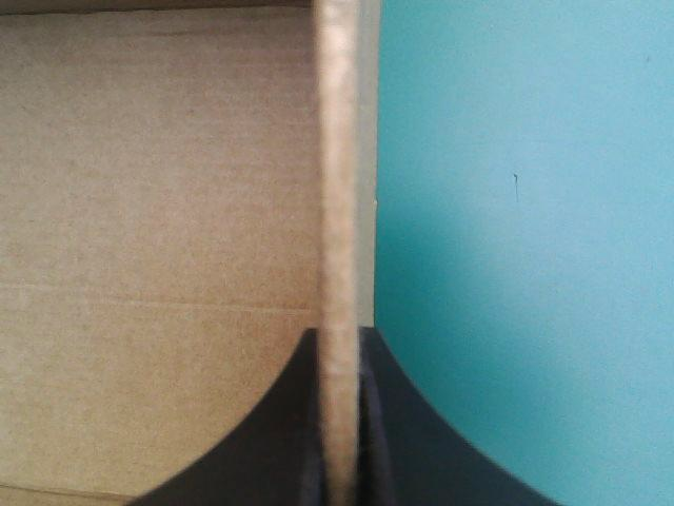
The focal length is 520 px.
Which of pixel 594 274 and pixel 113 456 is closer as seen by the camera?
pixel 113 456

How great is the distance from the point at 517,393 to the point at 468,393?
0.024m

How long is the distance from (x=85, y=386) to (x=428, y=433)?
0.158 m

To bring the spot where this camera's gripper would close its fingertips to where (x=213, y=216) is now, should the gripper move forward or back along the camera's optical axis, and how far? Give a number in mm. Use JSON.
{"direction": "forward", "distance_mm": 59}

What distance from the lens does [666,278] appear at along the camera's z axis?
0.248 meters

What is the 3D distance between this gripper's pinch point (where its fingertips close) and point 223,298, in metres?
0.074

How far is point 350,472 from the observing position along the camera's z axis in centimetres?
8.5

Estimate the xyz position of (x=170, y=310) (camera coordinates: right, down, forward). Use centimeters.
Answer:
(-5.9, 2.9, 18.7)

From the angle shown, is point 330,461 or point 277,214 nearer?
point 330,461

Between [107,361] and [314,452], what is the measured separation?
0.145m

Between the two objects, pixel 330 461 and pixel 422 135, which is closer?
pixel 330 461

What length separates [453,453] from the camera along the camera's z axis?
0.072 metres

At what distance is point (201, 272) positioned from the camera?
18.4cm

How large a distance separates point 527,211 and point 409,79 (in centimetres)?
10.3

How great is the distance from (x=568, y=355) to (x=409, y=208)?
0.109m

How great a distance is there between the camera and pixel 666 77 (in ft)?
0.867

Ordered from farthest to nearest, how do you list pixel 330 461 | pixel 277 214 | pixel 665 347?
1. pixel 665 347
2. pixel 277 214
3. pixel 330 461

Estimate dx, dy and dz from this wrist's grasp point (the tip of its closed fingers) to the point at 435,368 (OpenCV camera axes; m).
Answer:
(0.050, 0.041, 0.149)

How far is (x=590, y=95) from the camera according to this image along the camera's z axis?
0.274 m

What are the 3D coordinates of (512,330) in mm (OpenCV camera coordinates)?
(89, 51, 263)

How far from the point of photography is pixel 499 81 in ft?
0.950

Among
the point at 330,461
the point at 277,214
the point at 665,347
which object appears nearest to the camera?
the point at 330,461

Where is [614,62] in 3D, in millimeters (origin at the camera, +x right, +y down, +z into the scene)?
(145, -86, 273)

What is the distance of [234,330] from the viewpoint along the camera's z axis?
0.606 feet

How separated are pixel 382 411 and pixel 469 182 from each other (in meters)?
0.217

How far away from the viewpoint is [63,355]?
193 millimetres

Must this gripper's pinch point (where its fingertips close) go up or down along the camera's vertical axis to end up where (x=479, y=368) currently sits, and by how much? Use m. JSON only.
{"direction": "down", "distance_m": 0.039}
